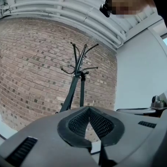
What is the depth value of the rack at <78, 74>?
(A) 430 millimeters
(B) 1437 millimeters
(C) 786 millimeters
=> A
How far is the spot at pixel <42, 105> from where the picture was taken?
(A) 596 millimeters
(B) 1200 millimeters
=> A
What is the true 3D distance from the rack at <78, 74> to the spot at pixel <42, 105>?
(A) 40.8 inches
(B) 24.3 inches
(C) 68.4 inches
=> B
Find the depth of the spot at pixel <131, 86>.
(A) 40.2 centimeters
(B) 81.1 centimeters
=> B
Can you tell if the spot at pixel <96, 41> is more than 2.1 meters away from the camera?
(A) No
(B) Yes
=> A
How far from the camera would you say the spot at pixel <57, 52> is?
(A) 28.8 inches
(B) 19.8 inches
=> A
